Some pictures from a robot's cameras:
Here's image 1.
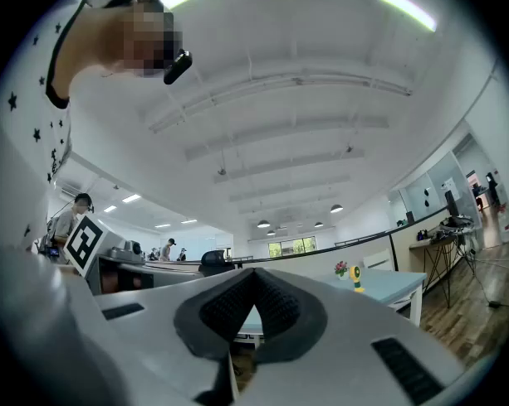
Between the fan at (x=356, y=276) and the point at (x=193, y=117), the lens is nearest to the fan at (x=356, y=276).
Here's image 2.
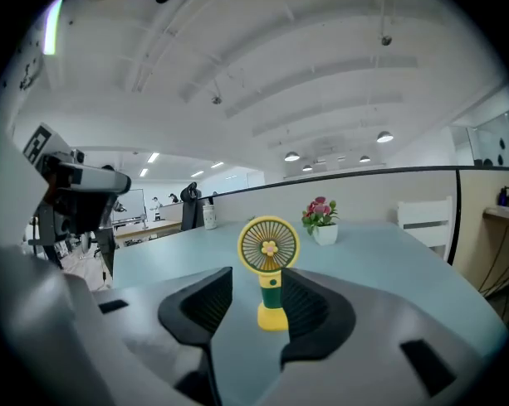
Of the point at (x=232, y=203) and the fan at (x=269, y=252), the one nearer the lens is the fan at (x=269, y=252).
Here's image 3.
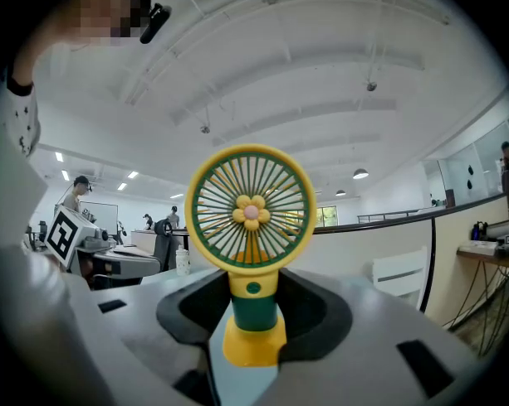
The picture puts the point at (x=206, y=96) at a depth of 6.4 ft.
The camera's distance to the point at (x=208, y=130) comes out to 6.8 ft.
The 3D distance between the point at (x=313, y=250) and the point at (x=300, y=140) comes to 13.4 ft.
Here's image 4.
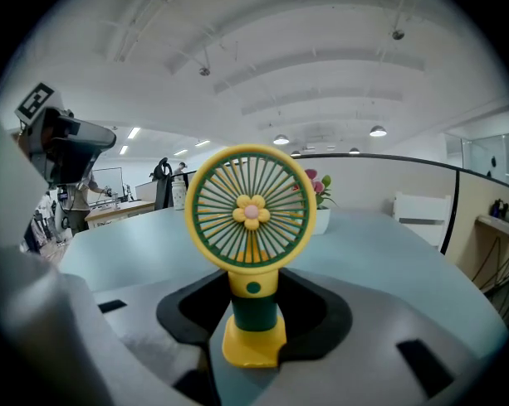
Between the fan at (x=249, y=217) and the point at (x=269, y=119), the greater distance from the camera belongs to the point at (x=269, y=119).
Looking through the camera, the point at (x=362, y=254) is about 0.6 ft away.
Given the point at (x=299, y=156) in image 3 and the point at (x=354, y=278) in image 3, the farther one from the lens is the point at (x=299, y=156) in image 3.
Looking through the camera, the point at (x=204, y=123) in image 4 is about 9.9 ft away.
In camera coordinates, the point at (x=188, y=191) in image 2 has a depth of 3.7 ft.
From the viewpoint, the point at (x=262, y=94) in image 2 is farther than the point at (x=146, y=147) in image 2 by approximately 2.3 ft.
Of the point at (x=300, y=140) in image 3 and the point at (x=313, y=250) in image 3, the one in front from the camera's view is the point at (x=313, y=250) in image 3.
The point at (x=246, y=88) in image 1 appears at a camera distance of 5.3 ft.
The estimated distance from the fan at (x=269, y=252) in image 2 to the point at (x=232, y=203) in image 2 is 2.9 ft.
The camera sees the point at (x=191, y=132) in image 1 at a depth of 7.6 ft.
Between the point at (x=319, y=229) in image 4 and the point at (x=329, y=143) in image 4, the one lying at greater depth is the point at (x=329, y=143) in image 4.
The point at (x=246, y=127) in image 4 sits 15.0 ft from the camera.
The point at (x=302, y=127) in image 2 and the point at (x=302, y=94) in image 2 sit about 4.9 ft from each other.
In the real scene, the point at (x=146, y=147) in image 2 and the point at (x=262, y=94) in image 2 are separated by 9.9 ft, point to point.
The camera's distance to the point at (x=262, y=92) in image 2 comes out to 8.5 ft.
